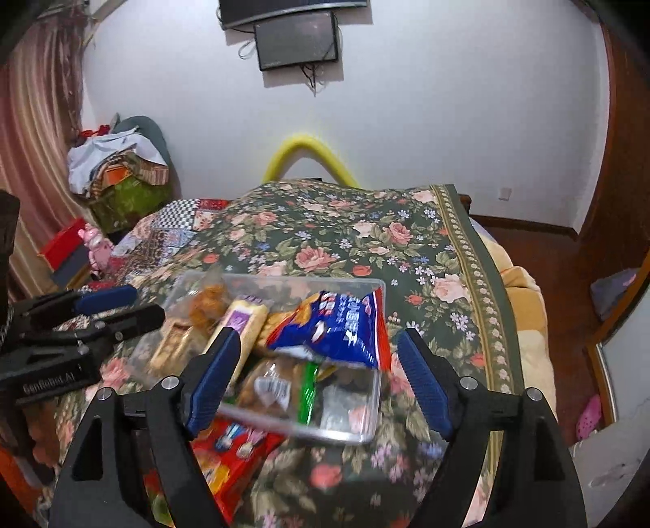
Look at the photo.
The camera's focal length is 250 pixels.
Q1. Straight-line distance, the spot at pixel (437,297) to the green strip at pixel (308,389) (centimeters)?
A1. Close to 21 cm.

Q2. quick check: the spot at pixel (449,85) or the white wall at pixel (447,121) closer to cam?
A2. Should be the spot at pixel (449,85).

Q3. What is the true 3D distance from the yellow foam tube at pixel (304,143) to the white wall at pixel (447,121) (centimeters)?
A3. approx 79 cm

Q4. Of the green strip at pixel (308,389) and the yellow foam tube at pixel (304,143), which has the smaller depth?
A4. The green strip.

Q5. need distance the spot at pixel (196,177) to the spot at pixel (449,208)
(Unit: centimeters)
A5. I get 154 cm.

Q6. What distance is the spot at pixel (214,173) from the camera at (centimeters)?
A6. Maybe 143 cm.

